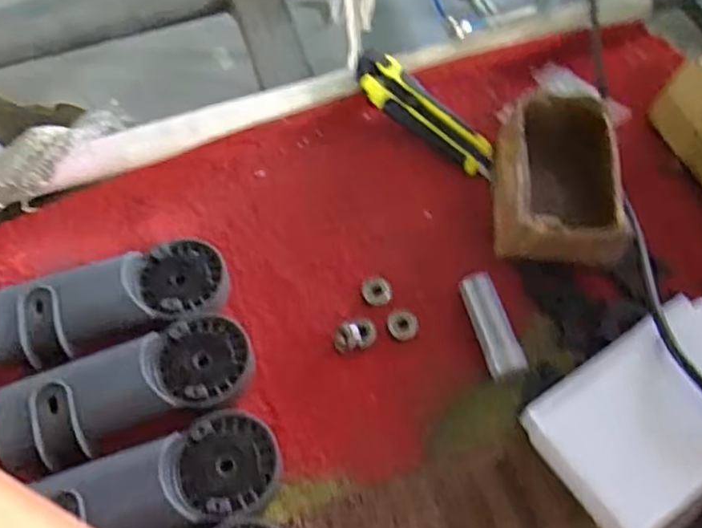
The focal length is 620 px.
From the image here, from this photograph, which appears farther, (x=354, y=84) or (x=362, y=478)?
(x=354, y=84)

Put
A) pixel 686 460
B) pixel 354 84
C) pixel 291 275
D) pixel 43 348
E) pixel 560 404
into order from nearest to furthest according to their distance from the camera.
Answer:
pixel 686 460 < pixel 560 404 < pixel 43 348 < pixel 291 275 < pixel 354 84

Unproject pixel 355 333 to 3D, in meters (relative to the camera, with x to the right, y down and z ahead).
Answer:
(0.003, 0.049, 0.442)

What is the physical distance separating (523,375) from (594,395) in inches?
2.29

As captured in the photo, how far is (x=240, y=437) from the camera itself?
1.317ft

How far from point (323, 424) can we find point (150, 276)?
0.167m

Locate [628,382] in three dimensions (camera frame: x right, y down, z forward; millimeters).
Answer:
(162, 69, 362)

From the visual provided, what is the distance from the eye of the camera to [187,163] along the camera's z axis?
20.89 inches

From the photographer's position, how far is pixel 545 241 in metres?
0.437

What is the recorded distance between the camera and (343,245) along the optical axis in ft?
1.620

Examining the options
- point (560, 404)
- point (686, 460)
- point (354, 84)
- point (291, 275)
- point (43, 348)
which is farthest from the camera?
point (354, 84)

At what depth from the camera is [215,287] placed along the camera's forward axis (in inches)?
17.90

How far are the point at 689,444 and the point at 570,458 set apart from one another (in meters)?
0.063

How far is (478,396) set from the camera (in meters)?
0.424

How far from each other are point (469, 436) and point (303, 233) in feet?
0.659

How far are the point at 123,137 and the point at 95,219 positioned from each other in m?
0.072

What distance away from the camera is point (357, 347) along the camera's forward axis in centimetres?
44.7

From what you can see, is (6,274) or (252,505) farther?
(6,274)

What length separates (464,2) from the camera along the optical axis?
1.145 metres

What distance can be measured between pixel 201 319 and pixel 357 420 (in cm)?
12.9

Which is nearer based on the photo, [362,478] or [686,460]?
[686,460]

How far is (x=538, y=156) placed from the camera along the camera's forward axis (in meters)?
0.537

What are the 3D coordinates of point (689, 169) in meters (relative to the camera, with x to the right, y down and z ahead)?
(0.270, -0.075, 0.495)
